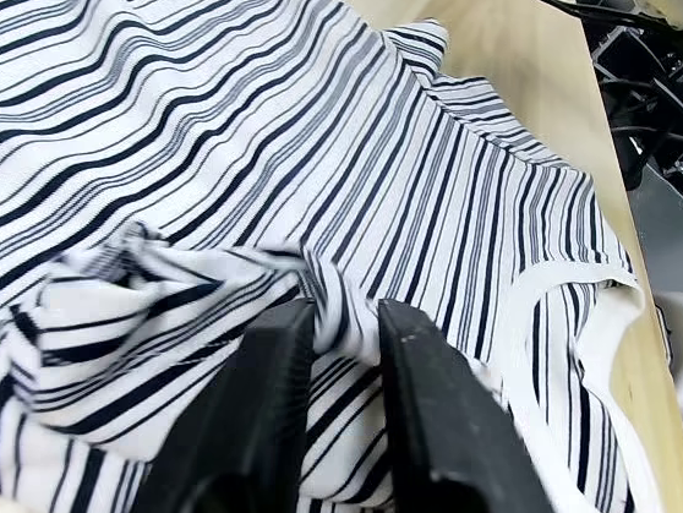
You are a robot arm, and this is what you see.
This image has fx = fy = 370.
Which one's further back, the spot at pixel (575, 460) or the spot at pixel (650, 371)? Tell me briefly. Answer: The spot at pixel (650, 371) is further away.
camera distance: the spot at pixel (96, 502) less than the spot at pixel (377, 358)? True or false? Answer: true
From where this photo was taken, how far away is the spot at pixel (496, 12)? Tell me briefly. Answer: 472 mm.
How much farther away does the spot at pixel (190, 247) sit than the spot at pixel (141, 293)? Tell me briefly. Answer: That's about 38 mm.
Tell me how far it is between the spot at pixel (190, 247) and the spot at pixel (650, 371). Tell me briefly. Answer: About 237 mm.
